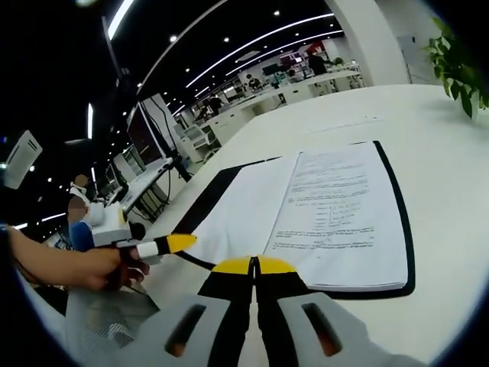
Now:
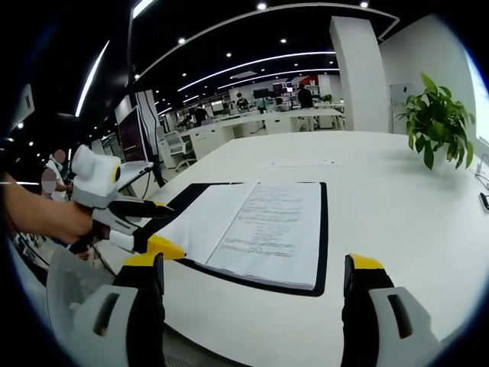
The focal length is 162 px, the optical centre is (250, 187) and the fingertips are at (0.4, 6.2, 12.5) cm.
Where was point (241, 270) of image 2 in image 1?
[310, 277]
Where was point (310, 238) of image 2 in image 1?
[389, 213]
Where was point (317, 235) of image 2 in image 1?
[396, 210]
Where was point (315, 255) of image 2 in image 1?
[400, 239]
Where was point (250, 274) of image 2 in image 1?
[321, 283]
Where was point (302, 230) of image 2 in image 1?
[377, 204]
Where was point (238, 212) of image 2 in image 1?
[285, 194]
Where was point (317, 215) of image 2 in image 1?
[387, 182]
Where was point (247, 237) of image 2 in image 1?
[307, 226]
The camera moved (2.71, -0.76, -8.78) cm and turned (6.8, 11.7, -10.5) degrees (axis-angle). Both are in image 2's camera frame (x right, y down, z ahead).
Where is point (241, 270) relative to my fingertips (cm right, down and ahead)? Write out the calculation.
Match in image 1: (310, 277)
Lens distortion: too large to triangulate
Estimated depth ≈ 22.9 cm
Right of the camera ≈ -1.4 cm
Down from the camera ≈ 12.9 cm
From the fingertips = (right, down, depth) - fingertips = (-1.4, 12.9, 22.9) - (0.4, 6.2, 12.5) = (-1.8, 6.7, 10.4) cm
Would closing now pinch that exact spot? no
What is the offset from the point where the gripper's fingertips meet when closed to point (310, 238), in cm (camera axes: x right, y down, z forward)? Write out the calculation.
Match in image 1: (389, 213)
Lens distortion: too large to triangulate
Estimated depth ≈ 25.7 cm
Right of the camera ≈ 10.4 cm
Down from the camera ≈ 8.7 cm
From the fingertips = (right, down, depth) - fingertips = (10.4, 8.7, 25.7) - (0.4, 6.2, 12.5) = (10.0, 2.5, 13.2) cm
Would closing now pinch that exact spot? no
